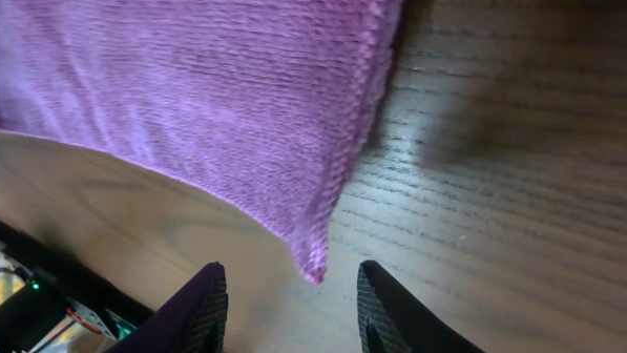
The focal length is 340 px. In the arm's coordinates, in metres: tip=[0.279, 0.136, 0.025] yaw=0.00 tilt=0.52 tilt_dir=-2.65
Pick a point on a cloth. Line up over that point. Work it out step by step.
Cloth: at (205, 75)
Spot straight below the gripper: (327, 216)
Gap right in the image: about -0.051 m
Gap up in the image: about 0.038 m
Image right, in the arm's axes = (cos(yaw), sin(yaw)) = (cos(0.00), sin(0.00)) = (1.000, 0.000)
Image up, in the arm's axes = (-sin(yaw), cos(yaw)) = (0.000, 1.000)
Move = gap right * image right + gap up * image up = -0.051 * (1.000, 0.000) + 0.038 * (0.000, 1.000) = (-0.051, 0.038) m
Target = tip + move = (0.279, 0.136) + (-0.051, 0.038) = (0.228, 0.174) m
Length of the move = sqrt((-0.051)^2 + 0.038^2) = 0.064 m
Lined up before the move (within 0.02 m)? 0.064 >= 0.02, so no
